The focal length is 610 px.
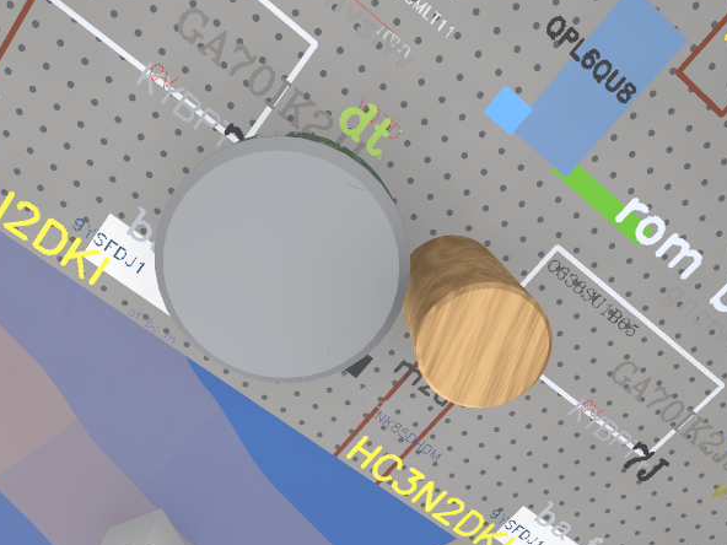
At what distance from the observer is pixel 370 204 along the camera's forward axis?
19.3 cm

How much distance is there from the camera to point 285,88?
21.7cm

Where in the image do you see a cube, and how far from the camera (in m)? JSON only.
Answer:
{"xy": [144, 537], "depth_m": 0.248}

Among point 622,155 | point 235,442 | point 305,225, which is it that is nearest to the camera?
point 305,225

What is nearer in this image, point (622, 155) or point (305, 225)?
point (305, 225)

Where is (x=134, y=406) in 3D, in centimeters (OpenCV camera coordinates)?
(-9.5, 5.6, 25.0)

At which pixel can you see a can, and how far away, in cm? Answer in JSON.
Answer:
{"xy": [283, 258], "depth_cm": 19.7}

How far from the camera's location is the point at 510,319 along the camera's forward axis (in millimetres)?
175

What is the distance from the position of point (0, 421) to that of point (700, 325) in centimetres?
29.0

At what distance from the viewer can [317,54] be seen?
214mm

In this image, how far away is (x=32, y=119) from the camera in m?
0.22

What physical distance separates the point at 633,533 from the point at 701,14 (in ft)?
0.70

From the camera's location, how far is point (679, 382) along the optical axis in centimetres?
25.3

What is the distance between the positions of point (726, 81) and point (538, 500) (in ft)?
0.60

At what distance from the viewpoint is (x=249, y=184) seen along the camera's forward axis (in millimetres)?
191

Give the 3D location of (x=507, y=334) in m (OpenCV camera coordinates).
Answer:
(0.042, 0.018, 0.176)

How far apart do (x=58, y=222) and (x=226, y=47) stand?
0.09m

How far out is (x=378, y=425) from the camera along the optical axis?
25.5cm

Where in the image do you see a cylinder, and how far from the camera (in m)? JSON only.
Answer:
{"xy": [473, 324], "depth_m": 0.175}
